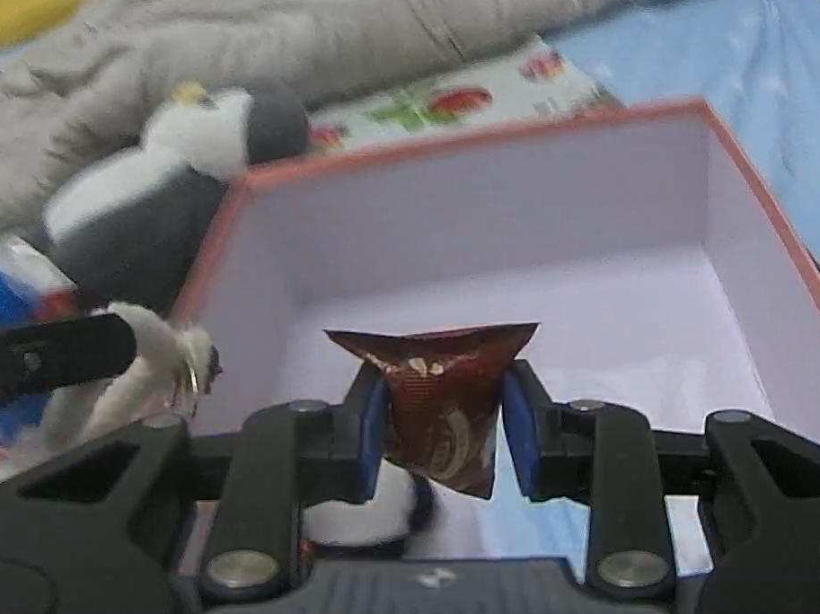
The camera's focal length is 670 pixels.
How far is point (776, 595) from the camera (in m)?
0.05
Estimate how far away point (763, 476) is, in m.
0.08
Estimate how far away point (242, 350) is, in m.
0.38
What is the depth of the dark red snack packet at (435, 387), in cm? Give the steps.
Actual size ≈ 3.5 cm
Edges: (433, 332), (439, 484)
Apparent size = √((439 - 433)² + (484 - 332)²) = 152 px
Depth = focal length · actual size / apparent size = 670 · 3.5 / 152 = 15.4 cm
